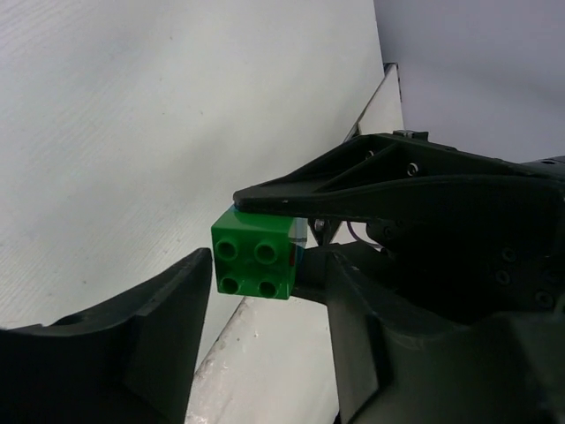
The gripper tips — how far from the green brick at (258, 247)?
About 0.017 m

